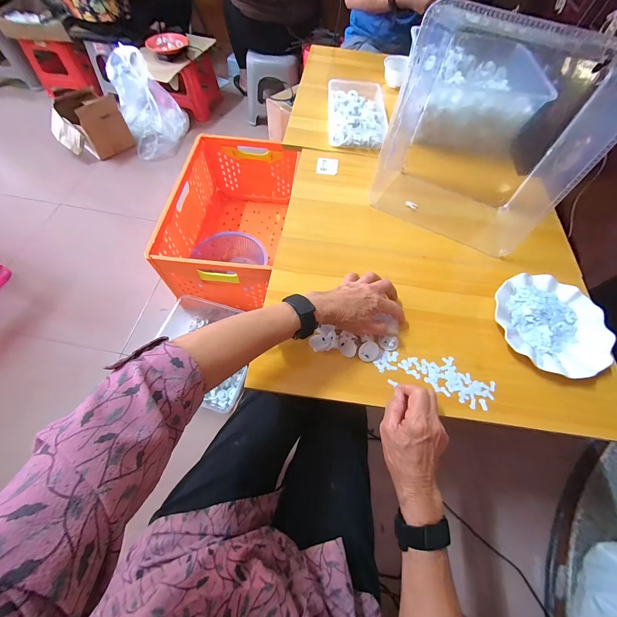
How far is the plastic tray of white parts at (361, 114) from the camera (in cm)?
72.2
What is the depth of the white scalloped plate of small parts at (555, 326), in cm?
46.0
